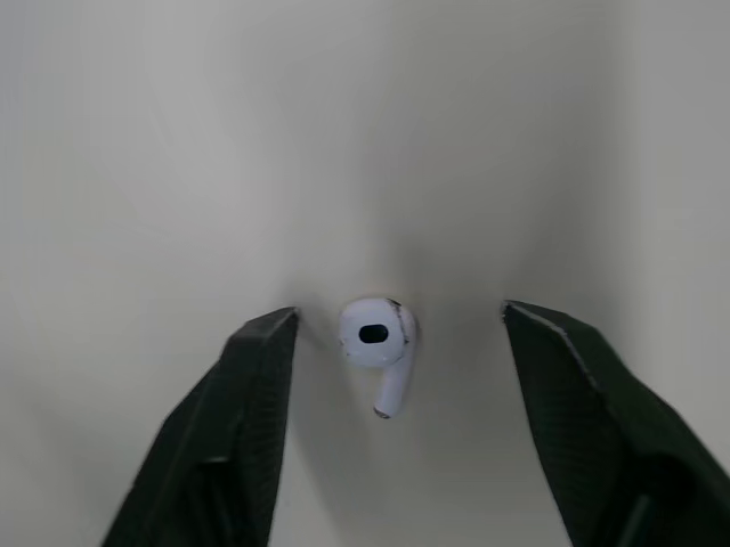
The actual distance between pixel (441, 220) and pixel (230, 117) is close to 4.7 cm.
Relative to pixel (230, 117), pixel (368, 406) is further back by 2.2 cm.
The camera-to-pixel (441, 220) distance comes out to 9.4 cm.
